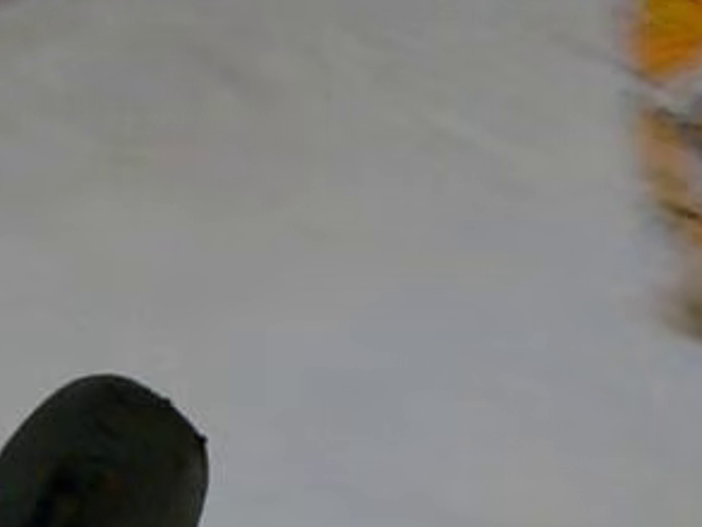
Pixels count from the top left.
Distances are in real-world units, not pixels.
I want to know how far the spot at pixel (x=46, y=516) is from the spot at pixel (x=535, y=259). distance from the spot at pixel (x=46, y=516) to the spot at pixel (x=535, y=259) is roughly 38.9 centimeters
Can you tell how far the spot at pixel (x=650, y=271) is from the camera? The spot at pixel (x=650, y=271) sits 42.3 centimeters from the camera.
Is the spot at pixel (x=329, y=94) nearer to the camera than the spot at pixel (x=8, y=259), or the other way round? Weighing the spot at pixel (x=8, y=259) against the spot at pixel (x=329, y=94) for camera distance, the nearer is the spot at pixel (x=8, y=259).
